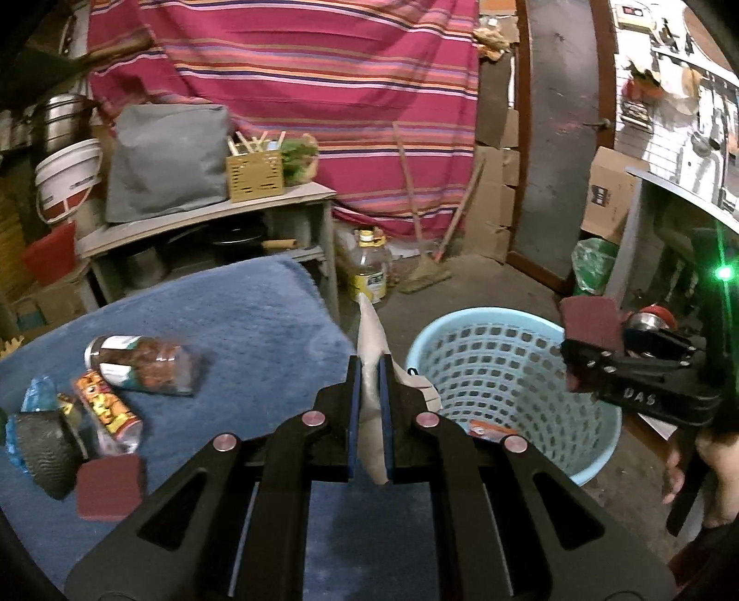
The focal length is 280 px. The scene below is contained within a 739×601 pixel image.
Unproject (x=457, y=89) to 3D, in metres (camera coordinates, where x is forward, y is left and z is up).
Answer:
(1.141, -0.455, 1.051)

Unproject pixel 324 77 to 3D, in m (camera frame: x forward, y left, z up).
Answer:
(0.883, 0.178, 0.857)

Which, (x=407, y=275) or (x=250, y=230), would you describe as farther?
(x=407, y=275)

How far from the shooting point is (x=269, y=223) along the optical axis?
83.7 cm

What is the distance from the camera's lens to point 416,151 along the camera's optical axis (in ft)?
4.131

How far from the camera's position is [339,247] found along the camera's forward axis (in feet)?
3.796

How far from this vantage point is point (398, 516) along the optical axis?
0.464ft

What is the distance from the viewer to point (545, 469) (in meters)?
0.049

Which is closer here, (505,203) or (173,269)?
(173,269)

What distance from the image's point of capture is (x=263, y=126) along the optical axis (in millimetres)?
888

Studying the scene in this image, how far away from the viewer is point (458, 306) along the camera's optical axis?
124.1 centimetres

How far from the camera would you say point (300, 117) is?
934 millimetres

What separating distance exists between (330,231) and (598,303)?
28.26 inches

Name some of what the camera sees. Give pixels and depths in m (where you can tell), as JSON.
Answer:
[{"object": "light-blue basket", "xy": [508, 338], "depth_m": 0.349}, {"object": "snack wrapper", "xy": [106, 412]}, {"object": "beige face mask", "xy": [370, 342], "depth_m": 0.138}, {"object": "plastic jar", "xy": [143, 365], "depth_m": 0.200}, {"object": "blue cloth", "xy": [240, 315], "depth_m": 0.325}, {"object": "oil bottle", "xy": [367, 268], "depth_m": 1.134}]

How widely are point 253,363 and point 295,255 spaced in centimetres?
60.7

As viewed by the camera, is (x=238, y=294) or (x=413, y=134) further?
(x=413, y=134)

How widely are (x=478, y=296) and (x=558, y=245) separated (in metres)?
0.552

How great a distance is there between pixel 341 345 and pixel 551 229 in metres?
1.458
